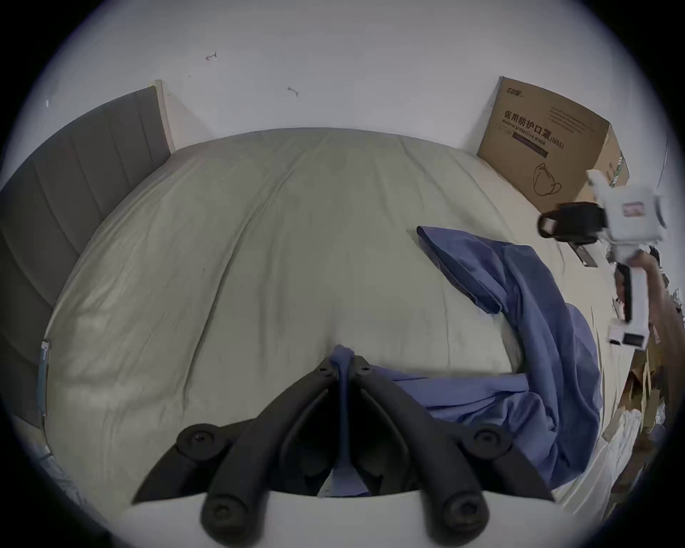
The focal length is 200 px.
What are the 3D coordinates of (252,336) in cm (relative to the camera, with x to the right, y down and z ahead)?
(-8.7, 5.9, 17.7)

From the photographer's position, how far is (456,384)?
15.3cm

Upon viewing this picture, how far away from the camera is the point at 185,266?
218 millimetres

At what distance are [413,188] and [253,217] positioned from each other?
31.5 cm

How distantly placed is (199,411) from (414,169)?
60.4cm

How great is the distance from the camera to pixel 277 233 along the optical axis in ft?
0.872

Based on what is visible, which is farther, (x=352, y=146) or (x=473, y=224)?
(x=352, y=146)

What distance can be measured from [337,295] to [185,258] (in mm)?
217

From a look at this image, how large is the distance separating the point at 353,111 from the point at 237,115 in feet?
1.582

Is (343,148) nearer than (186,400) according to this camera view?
No

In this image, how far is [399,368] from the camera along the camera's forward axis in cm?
17.1

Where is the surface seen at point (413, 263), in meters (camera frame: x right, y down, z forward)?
(0.091, -0.015, 0.252)

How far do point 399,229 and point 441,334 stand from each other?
167mm

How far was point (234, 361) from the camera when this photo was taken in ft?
0.522

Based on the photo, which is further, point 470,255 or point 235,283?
point 470,255

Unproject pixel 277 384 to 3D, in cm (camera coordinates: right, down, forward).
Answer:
(-5.6, 9.4, 15.3)

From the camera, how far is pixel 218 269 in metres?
0.220

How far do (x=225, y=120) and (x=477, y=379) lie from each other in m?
1.071

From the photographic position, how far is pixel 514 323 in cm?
20.2

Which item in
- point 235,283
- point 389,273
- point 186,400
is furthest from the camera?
point 389,273

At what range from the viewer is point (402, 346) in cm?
18.5

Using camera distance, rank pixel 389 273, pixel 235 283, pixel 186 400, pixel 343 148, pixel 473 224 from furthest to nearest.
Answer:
pixel 343 148 → pixel 473 224 → pixel 389 273 → pixel 235 283 → pixel 186 400

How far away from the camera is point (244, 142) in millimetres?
548
